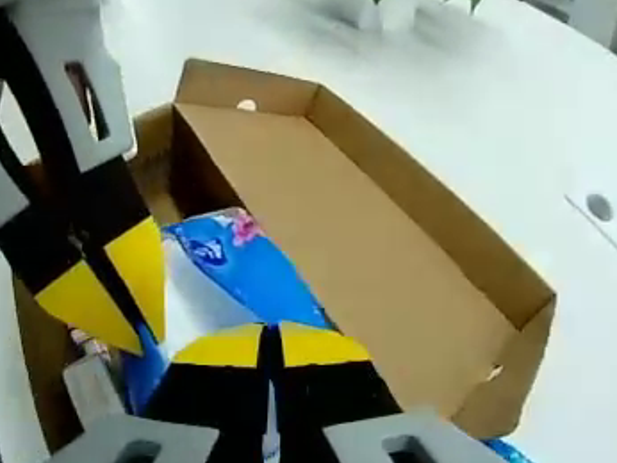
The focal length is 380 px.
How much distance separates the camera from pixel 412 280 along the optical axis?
0.24 m

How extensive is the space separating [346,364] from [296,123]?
30.4 cm

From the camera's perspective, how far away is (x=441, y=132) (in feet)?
1.31

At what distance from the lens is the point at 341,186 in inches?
11.62

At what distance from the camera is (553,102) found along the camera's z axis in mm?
451

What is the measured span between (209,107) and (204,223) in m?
0.16

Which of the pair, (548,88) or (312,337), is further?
(548,88)

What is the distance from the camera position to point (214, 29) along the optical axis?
1.845 feet

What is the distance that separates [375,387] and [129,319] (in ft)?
0.28

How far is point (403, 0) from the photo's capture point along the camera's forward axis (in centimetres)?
51.4

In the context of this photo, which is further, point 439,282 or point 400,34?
point 400,34

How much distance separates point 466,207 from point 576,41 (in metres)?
0.70

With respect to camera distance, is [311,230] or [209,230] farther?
[311,230]

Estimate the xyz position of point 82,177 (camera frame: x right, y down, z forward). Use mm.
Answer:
(-67, -14, 97)

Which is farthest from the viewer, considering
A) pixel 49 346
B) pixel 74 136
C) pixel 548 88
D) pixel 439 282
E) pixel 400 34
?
pixel 400 34

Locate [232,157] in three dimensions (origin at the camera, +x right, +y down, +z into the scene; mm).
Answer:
(-52, -50, 251)

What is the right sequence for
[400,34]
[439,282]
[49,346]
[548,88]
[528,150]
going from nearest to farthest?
[49,346] < [439,282] < [528,150] < [548,88] < [400,34]

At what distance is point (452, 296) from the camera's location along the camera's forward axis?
24.4 centimetres

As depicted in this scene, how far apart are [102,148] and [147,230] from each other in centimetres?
3.0

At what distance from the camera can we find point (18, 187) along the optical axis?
0.08 metres

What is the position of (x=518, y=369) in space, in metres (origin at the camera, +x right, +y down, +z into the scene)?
(0.112, 0.079, 0.170)

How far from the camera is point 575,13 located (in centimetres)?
197.8

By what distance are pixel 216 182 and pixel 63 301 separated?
164 mm
